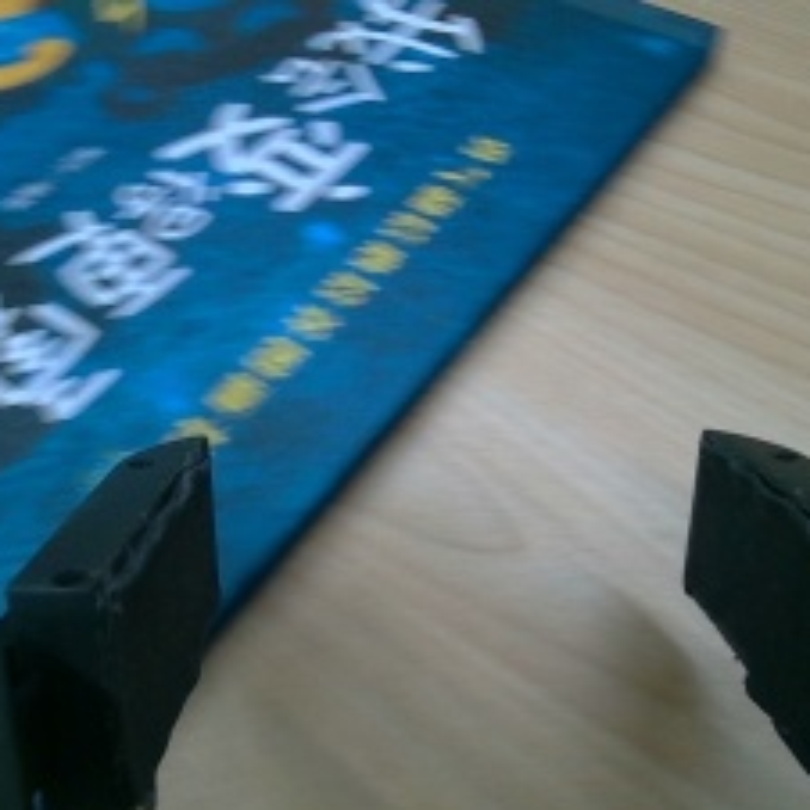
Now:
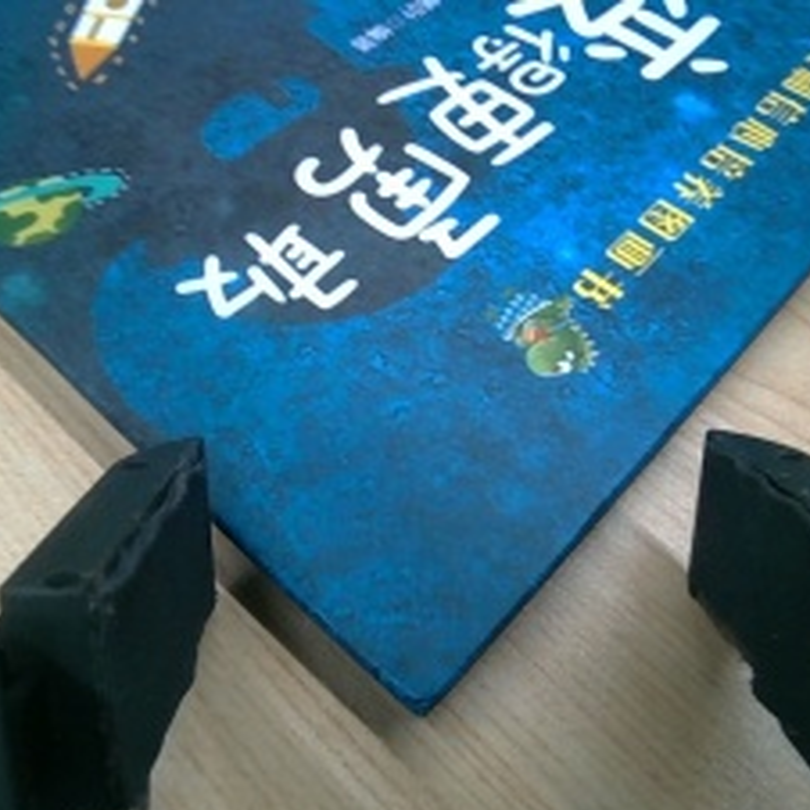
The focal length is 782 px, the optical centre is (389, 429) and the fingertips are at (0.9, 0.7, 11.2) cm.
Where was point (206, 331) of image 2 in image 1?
out of view
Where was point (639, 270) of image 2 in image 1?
[248, 412]
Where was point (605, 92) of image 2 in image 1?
[243, 230]
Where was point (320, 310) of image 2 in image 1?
out of view
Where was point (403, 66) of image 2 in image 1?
[49, 223]
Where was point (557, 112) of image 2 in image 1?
[196, 255]
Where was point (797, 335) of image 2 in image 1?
[410, 456]
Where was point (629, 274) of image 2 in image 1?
[237, 417]
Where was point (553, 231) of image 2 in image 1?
[166, 380]
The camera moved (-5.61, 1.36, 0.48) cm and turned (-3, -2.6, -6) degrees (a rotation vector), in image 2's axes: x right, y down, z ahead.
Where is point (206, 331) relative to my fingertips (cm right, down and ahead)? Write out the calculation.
In image 1: out of view, so can't triangulate
Depth by eye ≈ 11.8 cm
Right of the camera = (x − centre x) × depth / focal length = (206 − 389) × 11.8 / 782 = -2.8 cm
Down from the camera = (y − centre y) × depth / focal length = (331 − 429) × 11.8 / 782 = -1.5 cm
From the fingertips = (right, down, depth) − fingertips = (-2.8, -1.5, 11.8) − (0.9, 0.7, 11.2) = (-3.7, -2.2, 0.6) cm
Between the fingers? no
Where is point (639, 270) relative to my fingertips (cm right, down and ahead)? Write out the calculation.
In image 1: (248, 412)
Lens distortion: small
With the camera's turn undone = (248, 412) rotated by (3, 2.6, 6) degrees = (289, 359)
Disparity in x = 289 − 639 = -350 px
Pixels from centre = 289 − 389 = -100 px
Depth = (focal length × move right − pixels from centre × move ahead) / disparity = (782 × (-5.61) − (-100) × 0.48) / (-350) = (-4387.02 − (-48)) / (-350) = -4339.02 / (-350) = 12.4 cm
Right of the camera = (x − centre x) × depth / focal length = (639 − 389) × 12.4 / 782 = 4.0 cm
Down from the camera = (y − centre y) × depth / focal length = (270 − 429) × 12.4 / 782 = -2.5 cm
From the fingertips = (right, down, depth) − fingertips = (4.0, -2.5, 12.4) − (0.9, 0.7, 11.2) = (3.1, -3.2, 1.2) cm
Between the fingers? no
